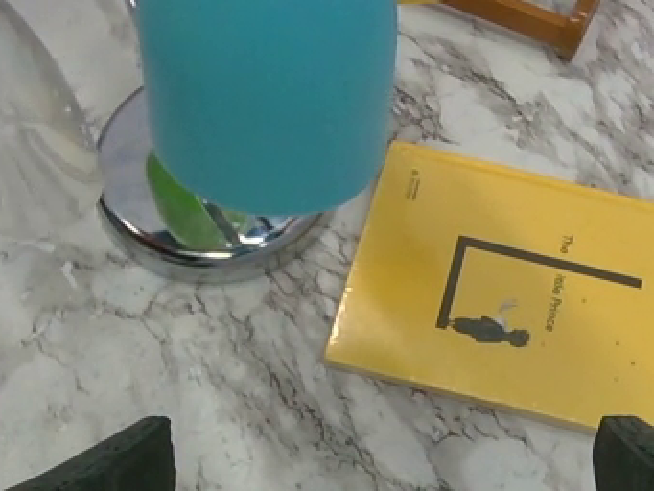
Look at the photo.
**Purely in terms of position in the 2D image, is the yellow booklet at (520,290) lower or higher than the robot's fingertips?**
Higher

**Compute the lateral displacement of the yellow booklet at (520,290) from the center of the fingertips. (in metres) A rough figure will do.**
Right by 0.07 metres

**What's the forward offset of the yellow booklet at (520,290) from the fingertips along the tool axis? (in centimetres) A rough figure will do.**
~21 centimetres

